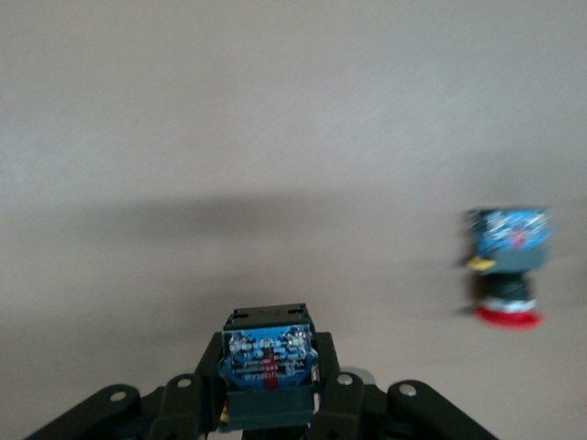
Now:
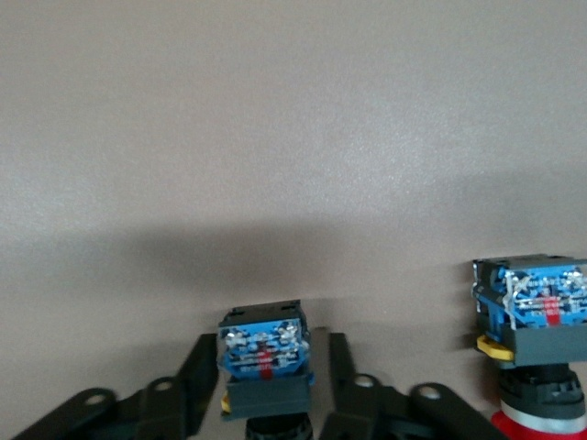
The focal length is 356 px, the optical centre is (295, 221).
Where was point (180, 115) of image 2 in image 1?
[287, 100]
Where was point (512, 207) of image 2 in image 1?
[504, 174]
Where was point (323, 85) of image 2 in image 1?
[385, 85]
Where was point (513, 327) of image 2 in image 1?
[493, 248]
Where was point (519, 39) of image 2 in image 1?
[522, 59]
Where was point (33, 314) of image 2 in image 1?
[183, 227]
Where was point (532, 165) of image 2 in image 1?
[521, 147]
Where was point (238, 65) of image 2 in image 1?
[329, 68]
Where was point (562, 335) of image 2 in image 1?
[522, 254]
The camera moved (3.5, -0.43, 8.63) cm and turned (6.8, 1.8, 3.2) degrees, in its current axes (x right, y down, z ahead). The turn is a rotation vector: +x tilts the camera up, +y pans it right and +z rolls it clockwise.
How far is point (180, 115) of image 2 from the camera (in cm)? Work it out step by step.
Same point in image 1: (287, 100)
Lens distortion: small
Without the rotation = (287, 100) rotated by (-6.8, -1.8, -3.2) degrees = (271, 146)
Disparity in x = 271 - 180 = 91 px
Pixels from centre = 271 - 295 = -24 px
Depth = (focal length * move right - pixels from centre * move ahead) / disparity = (356 * 3.5 - (-24) * 8.63) / 91 = (1246 - (-207.12)) / 91 = 1453.12 / 91 = 16.0 cm
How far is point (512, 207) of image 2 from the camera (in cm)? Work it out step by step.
Same point in image 1: (504, 174)
Lens distortion: small
Without the rotation = (504, 174) rotated by (-6.8, -1.8, -3.2) degrees = (486, 206)
Disparity in x = 486 - 512 = -26 px
Pixels from centre = 486 - 295 = 191 px
Depth = (focal length * move right - pixels from centre * move ahead) / disparity = (356 * 3.5 - 191 * 8.63) / (-26) = (1246 - 1648.33) / (-26) = -402.33 / (-26) = 15.5 cm
